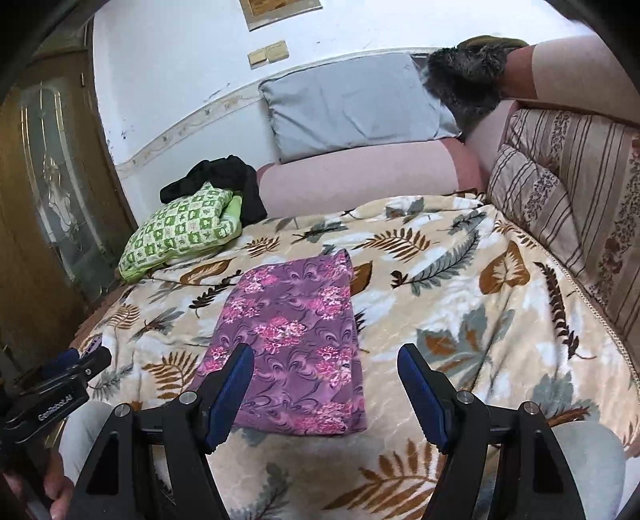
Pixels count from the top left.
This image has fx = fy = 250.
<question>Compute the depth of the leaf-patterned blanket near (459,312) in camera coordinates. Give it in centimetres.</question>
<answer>About 30.8cm</answer>
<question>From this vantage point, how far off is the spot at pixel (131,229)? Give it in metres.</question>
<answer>About 1.071m</answer>
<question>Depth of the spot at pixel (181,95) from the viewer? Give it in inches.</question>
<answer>About 30.0in</answer>
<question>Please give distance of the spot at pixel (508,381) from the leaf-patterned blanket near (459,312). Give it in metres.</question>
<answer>About 0.133m</answer>
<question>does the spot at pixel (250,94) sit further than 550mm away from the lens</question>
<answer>Yes</answer>
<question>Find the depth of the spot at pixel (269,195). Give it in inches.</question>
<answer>About 29.0in</answer>
